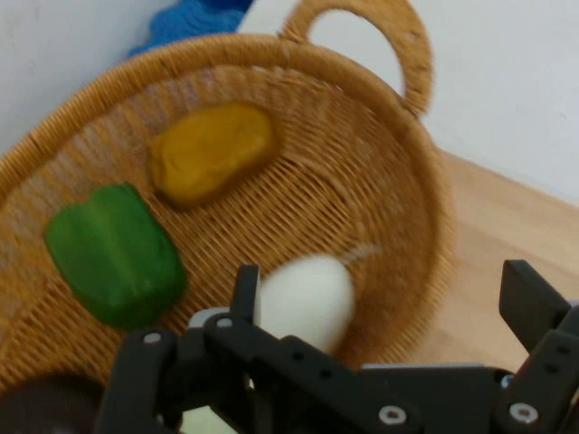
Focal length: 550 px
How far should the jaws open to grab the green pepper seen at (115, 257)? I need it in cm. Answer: Best guess: 6.0 cm.
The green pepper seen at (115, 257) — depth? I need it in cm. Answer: I'd estimate 31.0 cm.
